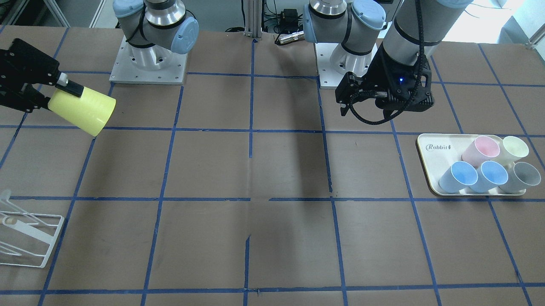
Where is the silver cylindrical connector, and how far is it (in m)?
(296, 36), 1.170 m
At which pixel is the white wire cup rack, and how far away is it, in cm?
(27, 241), 75.8 cm
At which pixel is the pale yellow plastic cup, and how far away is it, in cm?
(512, 148), 92.2 cm
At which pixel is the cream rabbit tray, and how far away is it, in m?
(438, 152), 0.954 m
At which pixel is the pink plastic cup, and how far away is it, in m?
(483, 149), 0.922 m
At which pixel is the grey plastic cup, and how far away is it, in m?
(520, 176), 0.879 m
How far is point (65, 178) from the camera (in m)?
0.860
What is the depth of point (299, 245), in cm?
79.5
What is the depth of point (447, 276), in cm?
77.1
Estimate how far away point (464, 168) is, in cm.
86.4
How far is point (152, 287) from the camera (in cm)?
72.6
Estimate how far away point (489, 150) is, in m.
0.911
